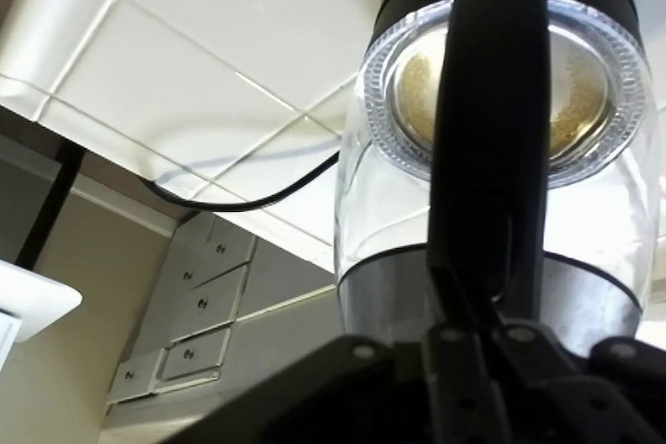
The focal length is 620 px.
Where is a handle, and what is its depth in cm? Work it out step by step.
Pixel: (489, 150)
Endpoints: (435, 139), (548, 145)
Size in pixels = √((548 − 435)² + (145 − 139)²) = 113 px
Physical size ≈ 3.4 cm
Depth = focal length × physical size / size in pixels = 620 × 3.4 / 113 = 18.7 cm
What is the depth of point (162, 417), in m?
1.860
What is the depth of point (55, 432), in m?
2.157
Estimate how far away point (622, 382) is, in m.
0.114
